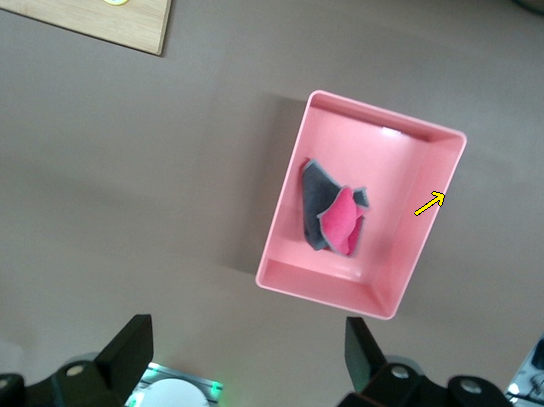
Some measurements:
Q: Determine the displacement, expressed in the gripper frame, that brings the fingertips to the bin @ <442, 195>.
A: Right by 0.270 meters, then up by 0.035 meters, then forward by 0.339 meters
